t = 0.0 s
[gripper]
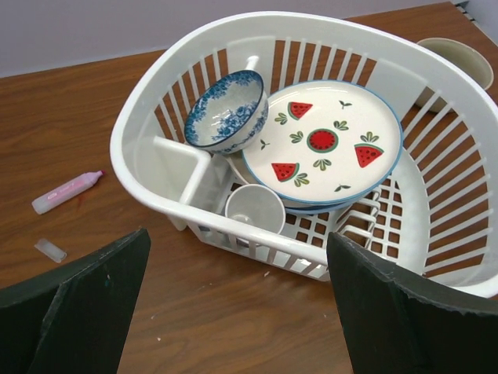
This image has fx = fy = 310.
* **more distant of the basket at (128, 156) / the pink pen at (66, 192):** The pink pen
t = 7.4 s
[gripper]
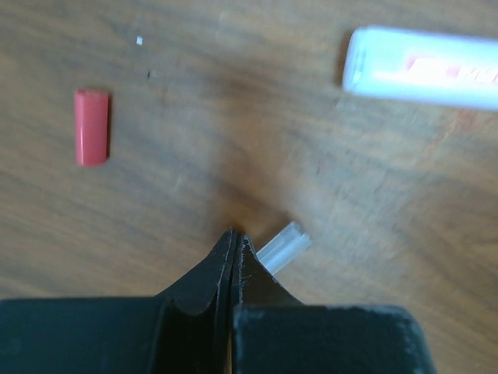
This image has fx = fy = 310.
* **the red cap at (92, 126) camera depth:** 126 millimetres
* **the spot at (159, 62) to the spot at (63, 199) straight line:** 81 millimetres
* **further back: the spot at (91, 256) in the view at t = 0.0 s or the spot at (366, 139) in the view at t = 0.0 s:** The spot at (366, 139) in the view at t = 0.0 s
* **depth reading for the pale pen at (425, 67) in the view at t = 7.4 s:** 108 millimetres
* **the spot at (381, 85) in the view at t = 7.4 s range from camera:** 112 millimetres
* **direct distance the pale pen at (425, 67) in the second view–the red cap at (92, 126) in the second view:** 131 millimetres
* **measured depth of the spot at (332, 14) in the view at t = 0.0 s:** 658 millimetres
